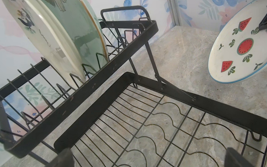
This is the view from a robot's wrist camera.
Operator: Camera-wise, the watermelon plate @ (246, 43) or the spot at pixel (137, 120), which is closer?
(a) the spot at pixel (137, 120)
(b) the watermelon plate @ (246, 43)
Robot: (b) the watermelon plate @ (246, 43)
Operator: Next, the distance between the spot at pixel (227, 139) and the watermelon plate @ (246, 43).
(a) 5.1 cm
(b) 2.6 cm
(c) 20.0 cm
(d) 10.1 cm
Robot: (c) 20.0 cm
Operator: In terms of distance to the camera, which is greater: the spot at pixel (182, 151) or the spot at pixel (206, 69)?
(a) the spot at pixel (206, 69)
(b) the spot at pixel (182, 151)
Robot: (a) the spot at pixel (206, 69)
Operator: What is the distance between the camera and the spot at pixel (96, 140)?
(a) 47.1 cm
(b) 87.7 cm
(c) 25.3 cm
(d) 163.2 cm
Robot: (a) 47.1 cm
Operator: Depth reading at the spot at pixel (227, 139)?
(a) 13.2 cm
(b) 8.5 cm
(c) 32.2 cm
(d) 20.6 cm
Robot: (c) 32.2 cm
Operator: farther from camera: the spot at pixel (217, 87) than the spot at pixel (153, 43)?
(a) Yes
(b) No
Robot: (b) No
Operator: I need the actual distance from the spot at pixel (206, 69) to the spot at pixel (137, 120), not the on-screen one.
(a) 26.6 cm
(b) 45.2 cm
Robot: (a) 26.6 cm
